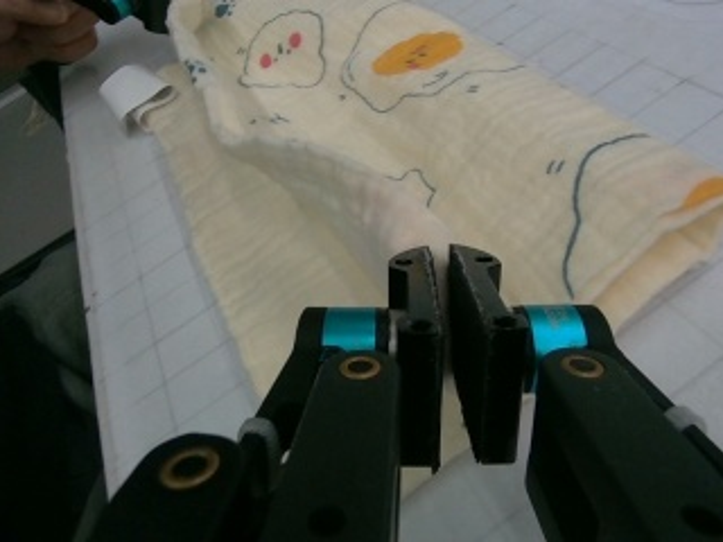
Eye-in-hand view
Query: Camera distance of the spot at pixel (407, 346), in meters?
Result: Roughly 0.077 meters.
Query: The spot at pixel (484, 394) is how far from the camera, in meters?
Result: Roughly 0.078 meters.
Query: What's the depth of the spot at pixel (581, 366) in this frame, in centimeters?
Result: Roughly 6.8 centimeters.
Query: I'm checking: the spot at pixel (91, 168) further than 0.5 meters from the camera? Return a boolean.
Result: False
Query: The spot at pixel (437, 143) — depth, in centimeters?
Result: Roughly 18.3 centimeters.
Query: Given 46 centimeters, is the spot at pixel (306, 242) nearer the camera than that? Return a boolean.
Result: True
